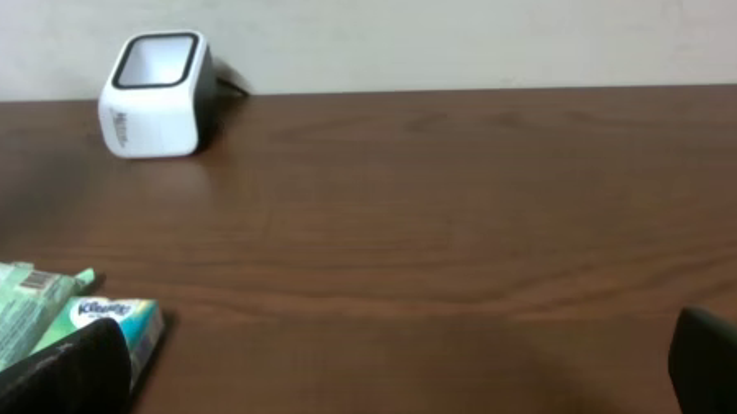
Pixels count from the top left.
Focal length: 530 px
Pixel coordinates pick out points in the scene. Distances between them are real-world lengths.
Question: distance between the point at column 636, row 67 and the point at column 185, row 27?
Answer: Measured point to point, the point at column 636, row 67 and the point at column 185, row 27 are 491mm apart.

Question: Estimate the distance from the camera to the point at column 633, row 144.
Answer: The point at column 633, row 144 sits 465mm from the camera.

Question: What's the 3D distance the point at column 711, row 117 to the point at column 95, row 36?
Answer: The point at column 711, row 117 and the point at column 95, row 36 are 651mm apart.

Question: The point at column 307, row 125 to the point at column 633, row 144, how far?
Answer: A string stretched from the point at column 307, row 125 to the point at column 633, row 144 would measure 312mm.

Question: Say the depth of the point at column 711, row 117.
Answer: Seen from the camera, the point at column 711, row 117 lies at a depth of 499mm.

